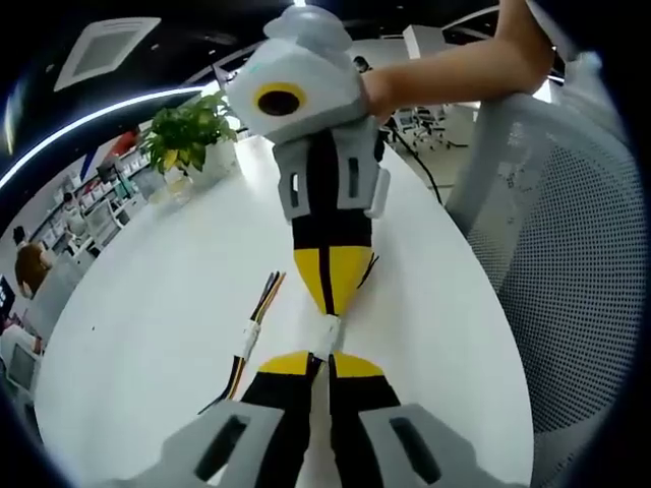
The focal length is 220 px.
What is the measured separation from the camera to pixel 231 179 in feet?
1.87

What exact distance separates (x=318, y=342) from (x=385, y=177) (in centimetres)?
11.7

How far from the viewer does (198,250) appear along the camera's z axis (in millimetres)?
297

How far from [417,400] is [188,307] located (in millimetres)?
239

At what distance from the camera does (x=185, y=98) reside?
3650 mm

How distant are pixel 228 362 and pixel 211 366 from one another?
0.74 inches

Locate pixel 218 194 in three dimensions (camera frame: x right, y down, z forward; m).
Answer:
(-0.269, -0.150, 0.491)

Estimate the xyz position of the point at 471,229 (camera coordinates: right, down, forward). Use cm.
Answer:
(17.7, -2.9, 21.2)

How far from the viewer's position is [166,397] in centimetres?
12.2

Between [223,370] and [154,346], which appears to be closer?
[223,370]

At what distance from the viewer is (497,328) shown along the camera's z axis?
0.373ft

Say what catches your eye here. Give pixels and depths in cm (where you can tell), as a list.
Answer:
- potted plant (188, 137): 46.8 cm
- mesh chair (570, 295)
- white table (153, 305): 22.2 cm
- white connector (251, 330): 15.9 cm

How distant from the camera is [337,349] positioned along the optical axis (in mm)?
142

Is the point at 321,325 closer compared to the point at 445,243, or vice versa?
the point at 321,325

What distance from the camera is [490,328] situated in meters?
0.12

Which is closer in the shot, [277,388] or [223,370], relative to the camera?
[277,388]

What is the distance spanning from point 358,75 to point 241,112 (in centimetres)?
7.4

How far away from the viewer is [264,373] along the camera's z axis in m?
0.08
